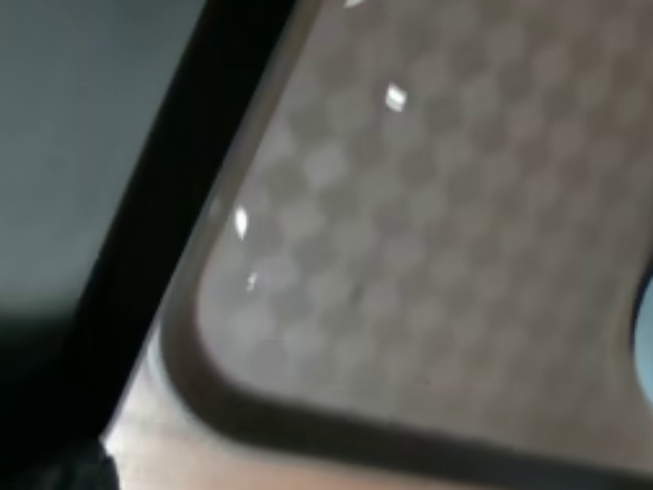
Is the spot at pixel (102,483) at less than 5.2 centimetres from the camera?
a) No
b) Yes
a
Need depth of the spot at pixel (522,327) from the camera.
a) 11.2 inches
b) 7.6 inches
a
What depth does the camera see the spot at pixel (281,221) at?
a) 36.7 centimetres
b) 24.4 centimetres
b
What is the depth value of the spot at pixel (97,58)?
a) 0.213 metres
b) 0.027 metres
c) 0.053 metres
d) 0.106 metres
a
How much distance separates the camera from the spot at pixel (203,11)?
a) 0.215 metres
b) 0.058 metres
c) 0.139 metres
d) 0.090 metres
a
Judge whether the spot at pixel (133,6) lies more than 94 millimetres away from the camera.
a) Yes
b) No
a
